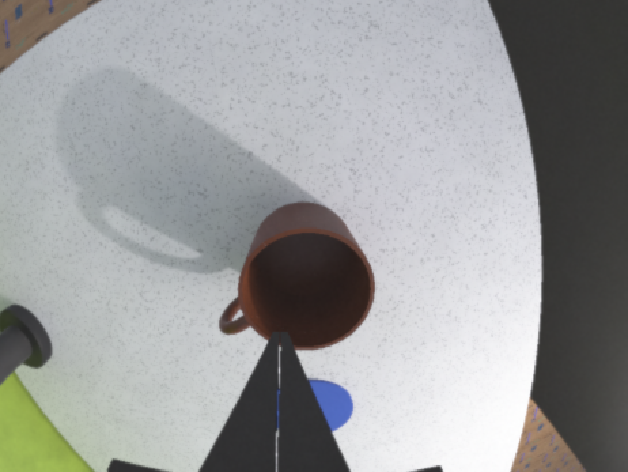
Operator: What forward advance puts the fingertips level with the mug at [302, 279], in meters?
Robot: 0.119 m.
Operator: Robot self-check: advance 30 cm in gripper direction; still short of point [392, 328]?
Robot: Nope.
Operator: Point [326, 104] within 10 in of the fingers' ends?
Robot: Yep.
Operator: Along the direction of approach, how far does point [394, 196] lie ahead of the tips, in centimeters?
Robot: 12.1 cm.
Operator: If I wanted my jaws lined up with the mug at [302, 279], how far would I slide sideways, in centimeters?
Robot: 1.8 cm right.
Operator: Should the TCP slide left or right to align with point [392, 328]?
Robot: Right.
